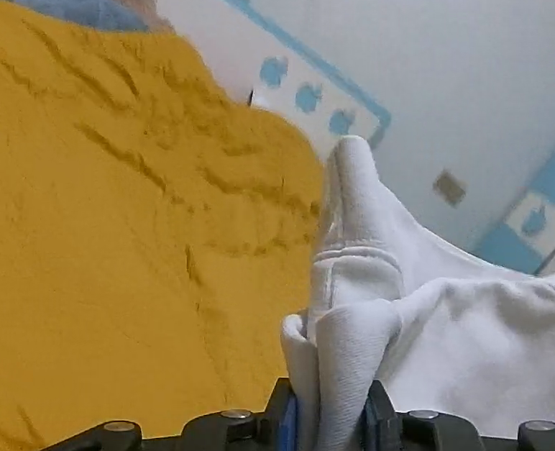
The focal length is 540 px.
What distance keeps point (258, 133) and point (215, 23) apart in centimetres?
53.9

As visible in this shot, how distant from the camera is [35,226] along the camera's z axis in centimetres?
60.7

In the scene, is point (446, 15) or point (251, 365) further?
point (446, 15)

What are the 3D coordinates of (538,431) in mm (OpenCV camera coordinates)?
(50, 39, 88)

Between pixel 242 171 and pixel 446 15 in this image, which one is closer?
pixel 242 171

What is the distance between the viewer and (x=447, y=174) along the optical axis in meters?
2.22

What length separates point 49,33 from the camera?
111.3 centimetres

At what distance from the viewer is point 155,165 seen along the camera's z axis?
1099mm

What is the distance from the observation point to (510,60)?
2043 millimetres

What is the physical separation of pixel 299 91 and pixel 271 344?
136.5 centimetres

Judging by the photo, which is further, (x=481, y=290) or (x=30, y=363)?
(x=30, y=363)

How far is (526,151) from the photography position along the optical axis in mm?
2230

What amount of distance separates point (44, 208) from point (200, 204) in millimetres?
462

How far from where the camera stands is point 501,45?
2010 mm

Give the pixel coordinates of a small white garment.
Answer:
[482,338]

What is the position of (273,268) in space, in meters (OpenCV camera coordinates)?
(-0.008, 0.081, 1.016)

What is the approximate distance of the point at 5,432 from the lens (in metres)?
0.33

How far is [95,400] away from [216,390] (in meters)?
0.17
